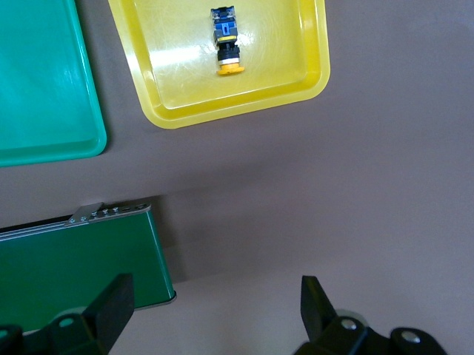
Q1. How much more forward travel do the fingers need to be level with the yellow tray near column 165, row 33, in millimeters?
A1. 248 millimeters

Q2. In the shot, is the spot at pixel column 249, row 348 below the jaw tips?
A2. yes

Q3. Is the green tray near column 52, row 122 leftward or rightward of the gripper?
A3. left

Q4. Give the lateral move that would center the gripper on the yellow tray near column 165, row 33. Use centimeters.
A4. left 8.6 centimeters

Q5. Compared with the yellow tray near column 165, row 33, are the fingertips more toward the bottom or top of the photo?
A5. bottom

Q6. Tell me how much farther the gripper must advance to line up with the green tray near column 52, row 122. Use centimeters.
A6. 25.3 centimeters

